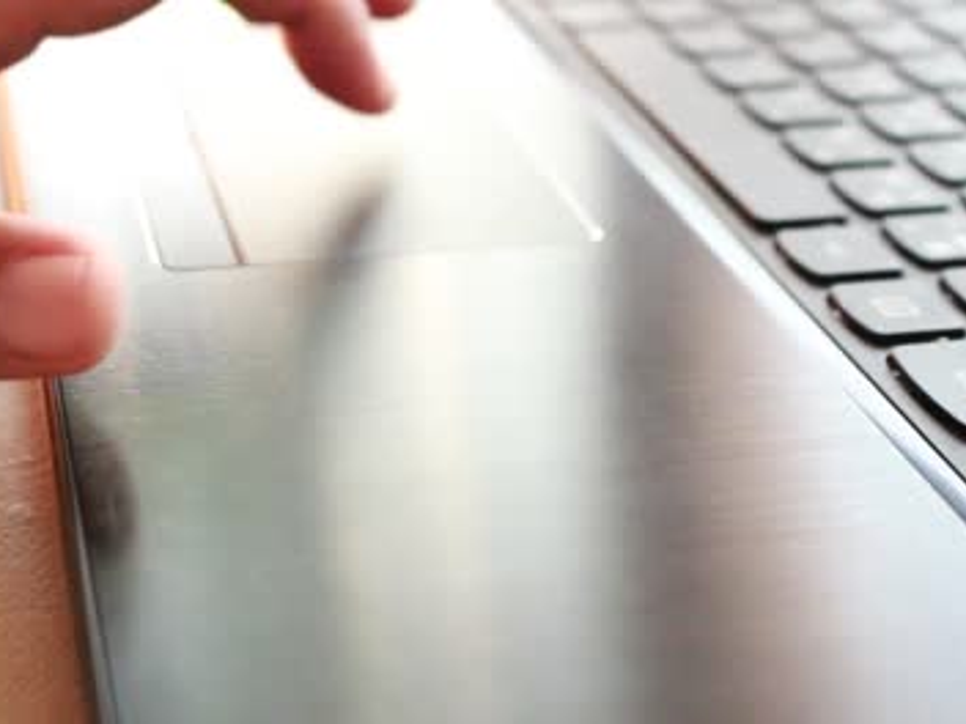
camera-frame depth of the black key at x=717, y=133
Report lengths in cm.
47.5 centimetres
